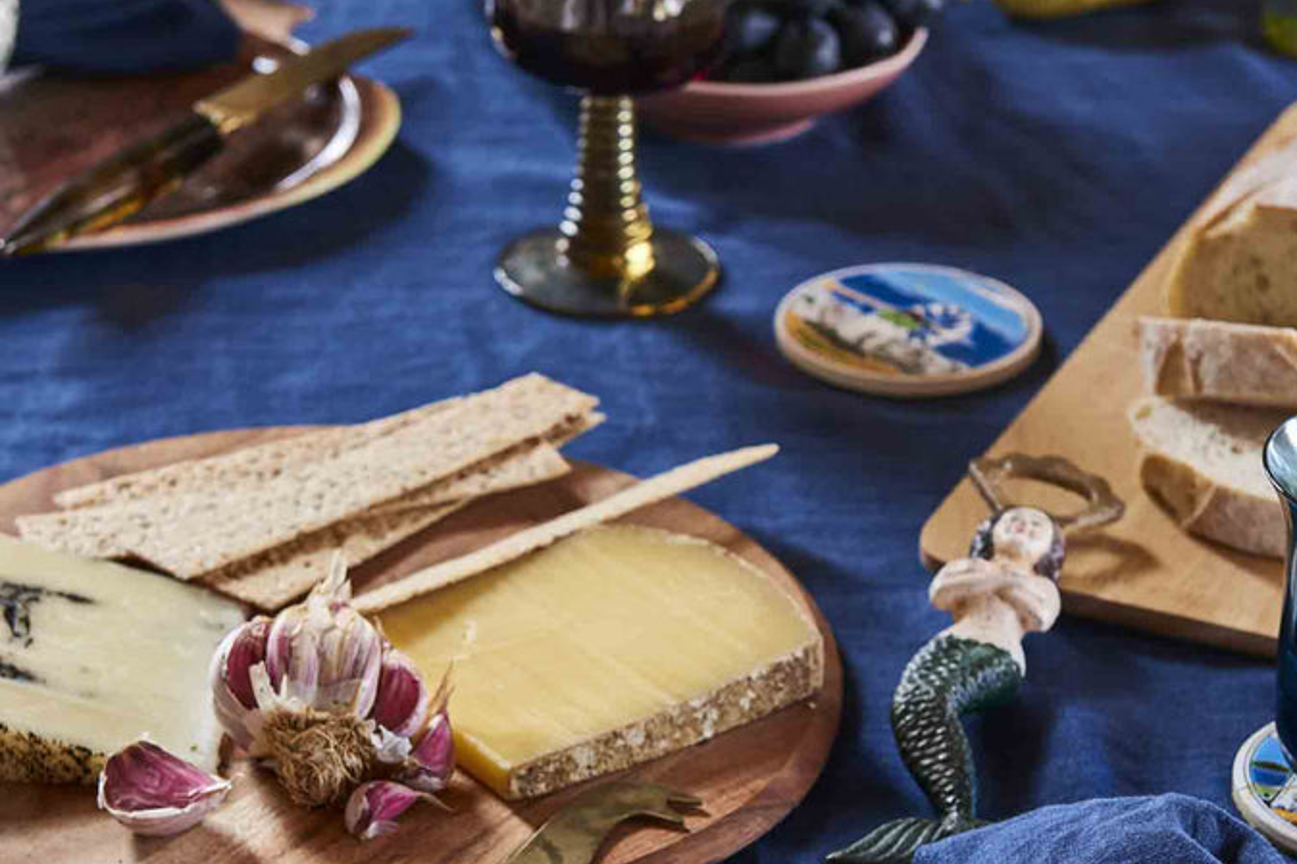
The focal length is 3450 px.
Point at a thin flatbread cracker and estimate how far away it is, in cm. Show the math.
Location: (312, 487)
Edge pixels: (24, 533), (593, 403)
Apparent size = sqrt((593 - 24)^2 + (533 - 403)^2) = 584 px
True size: about 19.8 cm
Depth = focal length * true size / apparent size = 3450 * 19.8 / 584 = 117.0 cm
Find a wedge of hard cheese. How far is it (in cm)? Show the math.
Location: (607, 655)
Edge pixels: (426, 674), (814, 628)
Apparent size = sqrt((814 - 426)^2 + (674 - 628)^2) = 391 px
True size: about 12.4 cm
Depth = focal length * true size / apparent size = 3450 * 12.4 / 391 = 109.4 cm
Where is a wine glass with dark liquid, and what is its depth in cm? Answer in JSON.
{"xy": [610, 47], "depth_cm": 130.1}
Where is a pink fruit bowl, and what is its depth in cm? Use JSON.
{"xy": [699, 97], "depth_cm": 143.9}
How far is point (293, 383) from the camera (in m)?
1.302
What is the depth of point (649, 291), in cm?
137.0
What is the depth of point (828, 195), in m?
1.469
